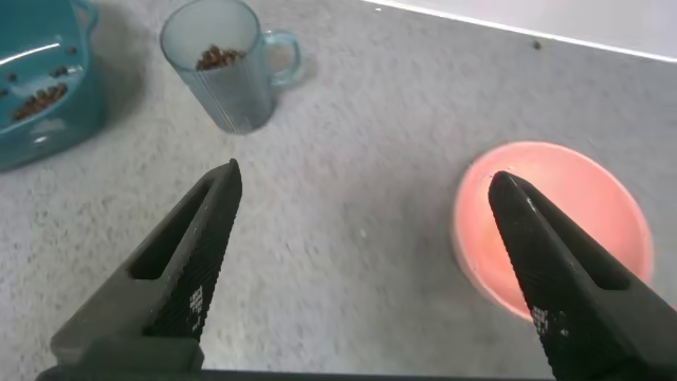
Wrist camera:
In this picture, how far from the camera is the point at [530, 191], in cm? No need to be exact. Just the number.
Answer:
10
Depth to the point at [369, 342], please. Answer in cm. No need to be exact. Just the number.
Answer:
30
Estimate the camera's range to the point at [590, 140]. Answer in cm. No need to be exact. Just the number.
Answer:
38
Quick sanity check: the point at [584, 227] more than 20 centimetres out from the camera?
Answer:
Yes.
